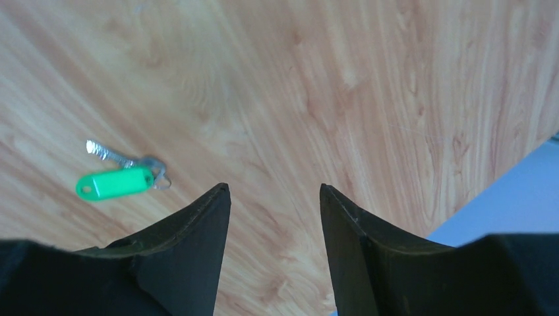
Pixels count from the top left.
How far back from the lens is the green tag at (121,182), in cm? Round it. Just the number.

20

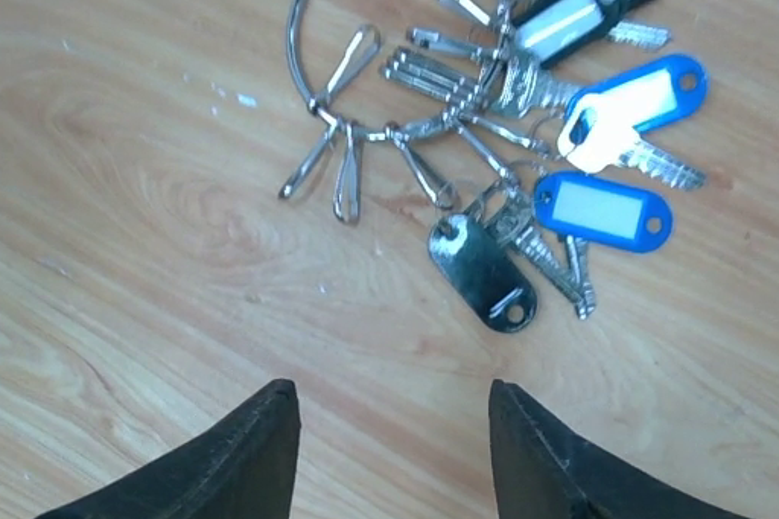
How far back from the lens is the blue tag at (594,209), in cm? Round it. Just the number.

23

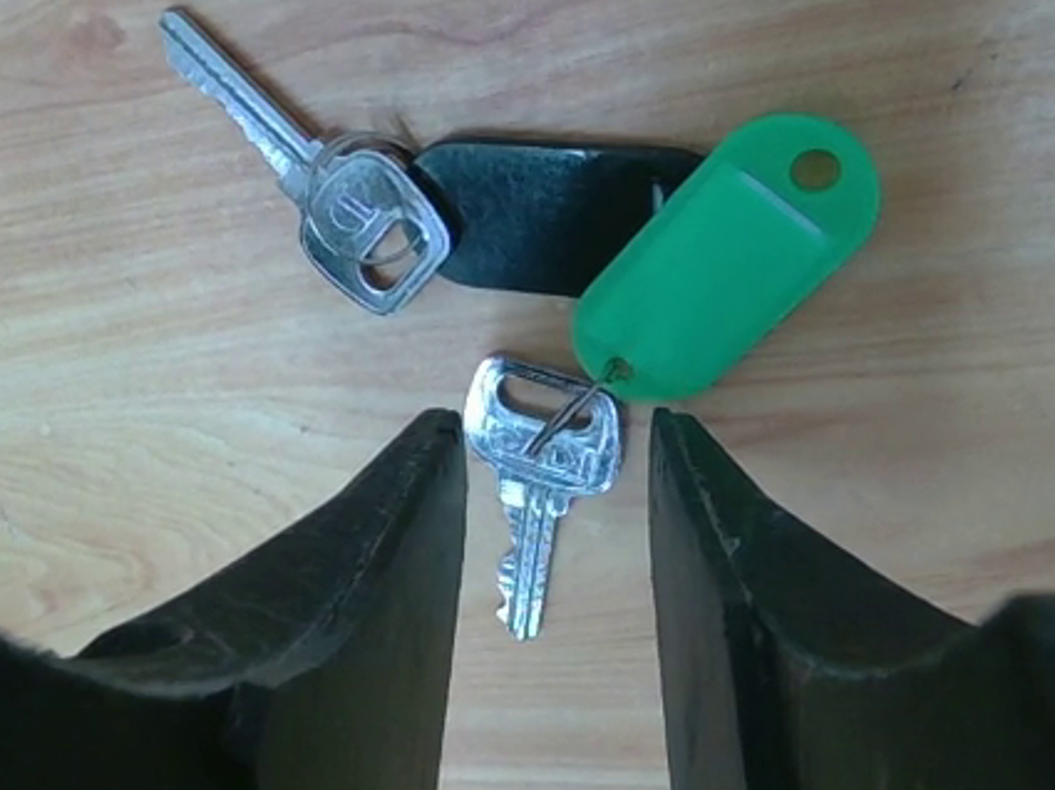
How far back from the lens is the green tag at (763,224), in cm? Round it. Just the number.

13

